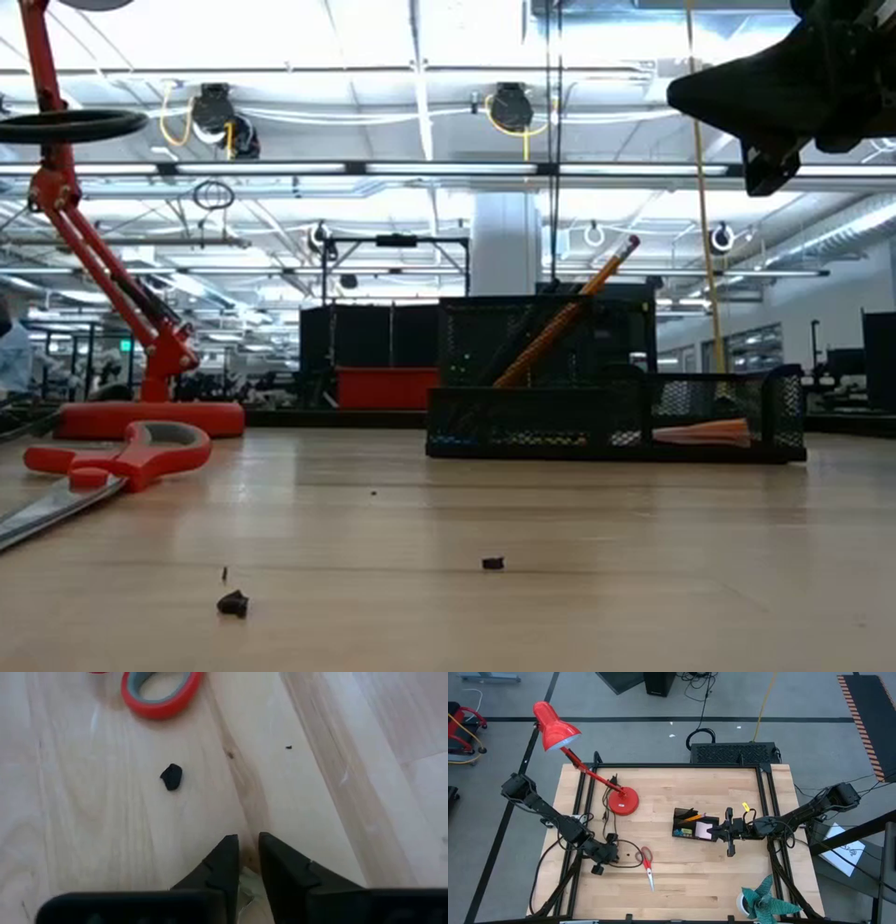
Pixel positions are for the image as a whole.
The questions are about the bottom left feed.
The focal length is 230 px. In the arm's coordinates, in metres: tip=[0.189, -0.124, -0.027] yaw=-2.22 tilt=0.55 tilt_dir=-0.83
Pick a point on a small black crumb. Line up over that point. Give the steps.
Small black crumb: at (171, 777)
Spot straight below the gripper: (246, 840)
Error right in the picture ≈ -0.035 m
Error up in the picture ≈ 0.028 m
Picture right, in the arm's axes = (cos(yaw), sin(yaw)) = (cos(-2.22), sin(-2.22)) = (-0.605, -0.797)
Picture up, in the arm's axes = (-sin(yaw), cos(yaw)) = (0.797, -0.605)
Move = error right × picture right + error up × picture up = -0.035 × (-0.605, -0.797) + 0.028 × (0.797, -0.605) = (0.043, 0.011) m
Target = tip + move = (0.189, -0.124) + (0.043, 0.011) = (0.232, -0.113) m
Distance to move = √(0.043² + 0.011²) = 0.044 m
Lined up before the move (within 0.02 m)? 0.044 ≥ 0.02, so no
